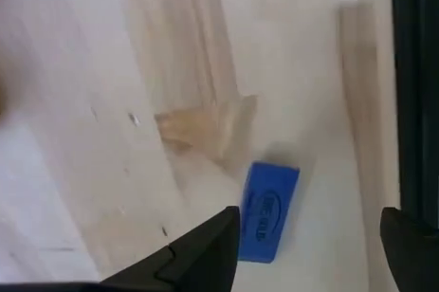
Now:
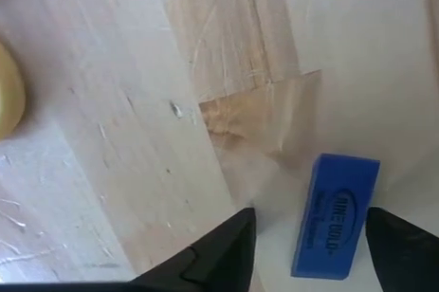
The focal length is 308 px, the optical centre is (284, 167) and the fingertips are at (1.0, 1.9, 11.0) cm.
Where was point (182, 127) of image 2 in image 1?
[139, 134]
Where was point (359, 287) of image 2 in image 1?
[284, 270]
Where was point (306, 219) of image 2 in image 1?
[242, 213]
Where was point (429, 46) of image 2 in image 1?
[341, 86]
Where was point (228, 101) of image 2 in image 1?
[179, 115]
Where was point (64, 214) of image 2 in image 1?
[27, 205]
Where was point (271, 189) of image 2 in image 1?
[213, 188]
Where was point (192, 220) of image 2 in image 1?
[145, 211]
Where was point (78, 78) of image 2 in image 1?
[47, 87]
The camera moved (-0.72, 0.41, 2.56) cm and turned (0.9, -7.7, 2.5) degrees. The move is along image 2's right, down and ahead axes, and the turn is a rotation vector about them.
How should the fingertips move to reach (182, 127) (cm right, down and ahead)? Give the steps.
Same point in image 1: (139, 134)
Lens distortion: small
Without the rotation = (139, 134) rotated by (-0.9, 7.7, -2.5) degrees = (186, 146)
Disparity in y = 146 - 127 = 19 px
Pixels from centre = 146 - 167 = -21 px
Depth = (focal length × move down - pixels from centre × move ahead) / disparity = (308 × 0.41 - (-21) × 2.56) / 19 = (126.28 - (-53.76)) / 19 = 180.04 / 19 = 9.5 cm
Right of the camera = (x - centre x) × depth / focal length = (182 - 284) × 9.5 / 308 = -3.1 cm
Down from the camera = (y - centre y) × depth / focal length = (127 - 167) × 9.5 / 308 = -1.2 cm
From the fingertips = (right, down, depth) - fingertips = (-3.1, -1.2, 9.5) - (1.0, 1.9, 11.0) = (-4.1, -3.1, -1.5) cm
Would the fingertips close on that exact spot? no
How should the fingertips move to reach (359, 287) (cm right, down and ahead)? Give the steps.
Same point in image 1: (284, 270)
Lens distortion: small
Without the rotation = (284, 270) rotated by (-0.9, 7.7, -2.5) degrees = (330, 275)
Disparity in x = 330 - 359 = -29 px
Pixels from centre = 330 - 284 = 46 px
Depth = (focal length × move right - pixels from centre × move ahead) / disparity = (308 × (-0.72) - 46 × 2.56) / (-29) = (-221.76 - 117.76) / (-29) = -339.52 / (-29) = 11.7 cm
Right of the camera = (x - centre x) × depth / focal length = (359 - 284) × 11.7 / 308 = 2.8 cm
Down from the camera = (y - centre y) × depth / focal length = (287 - 167) × 11.7 / 308 = 4.6 cm
From the fingertips = (right, down, depth) - fingertips = (2.8, 4.6, 11.7) - (1.0, 1.9, 11.0) = (1.8, 2.7, 0.7) cm
Would the fingertips close on that exact spot? no
